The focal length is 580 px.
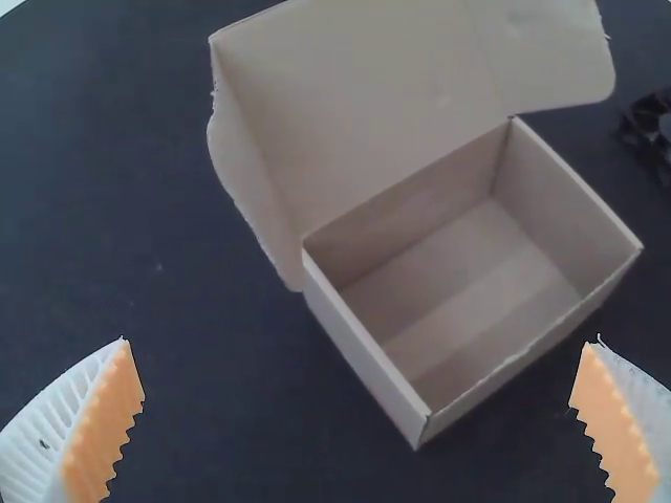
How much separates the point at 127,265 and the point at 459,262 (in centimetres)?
25.7

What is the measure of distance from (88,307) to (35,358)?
0.216 feet

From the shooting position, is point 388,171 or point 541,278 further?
point 541,278

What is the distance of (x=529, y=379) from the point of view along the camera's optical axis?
0.376 meters

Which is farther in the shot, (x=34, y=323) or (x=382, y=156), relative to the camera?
(x=34, y=323)

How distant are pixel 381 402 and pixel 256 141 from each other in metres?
0.178

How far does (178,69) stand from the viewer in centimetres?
53.5

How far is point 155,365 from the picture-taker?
0.385m

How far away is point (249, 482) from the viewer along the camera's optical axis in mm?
345

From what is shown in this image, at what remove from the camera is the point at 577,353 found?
0.383m

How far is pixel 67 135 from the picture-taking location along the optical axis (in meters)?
0.499

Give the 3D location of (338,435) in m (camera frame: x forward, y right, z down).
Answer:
(0.361, -0.015, 0.112)

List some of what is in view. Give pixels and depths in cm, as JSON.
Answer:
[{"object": "fan", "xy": [650, 119], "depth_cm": 47.6}]

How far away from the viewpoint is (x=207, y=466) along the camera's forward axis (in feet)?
1.149

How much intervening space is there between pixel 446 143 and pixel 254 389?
205 mm

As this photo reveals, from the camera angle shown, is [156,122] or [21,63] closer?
[156,122]

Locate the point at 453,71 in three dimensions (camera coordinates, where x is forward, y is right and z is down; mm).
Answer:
(338, 57, -118)

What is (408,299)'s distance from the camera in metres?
0.405
